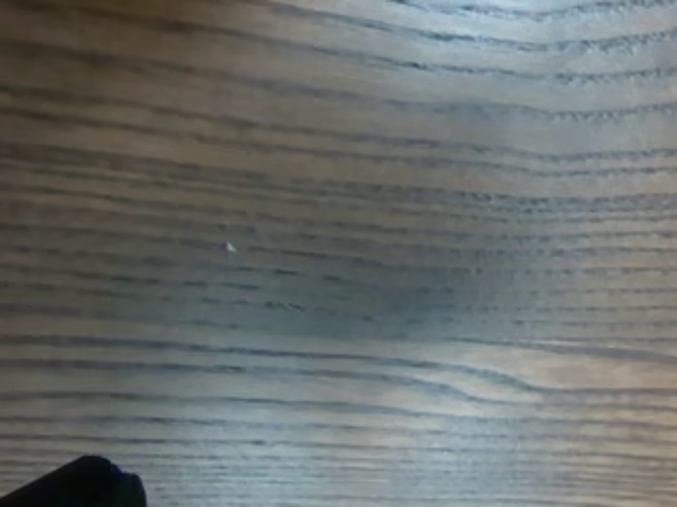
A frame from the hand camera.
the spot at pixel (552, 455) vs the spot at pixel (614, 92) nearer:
the spot at pixel (614, 92)
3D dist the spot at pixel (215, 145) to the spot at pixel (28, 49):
39mm
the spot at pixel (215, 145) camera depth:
155mm
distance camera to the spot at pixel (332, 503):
194mm
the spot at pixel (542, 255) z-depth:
166mm
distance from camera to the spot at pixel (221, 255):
165mm
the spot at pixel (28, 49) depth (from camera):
147mm
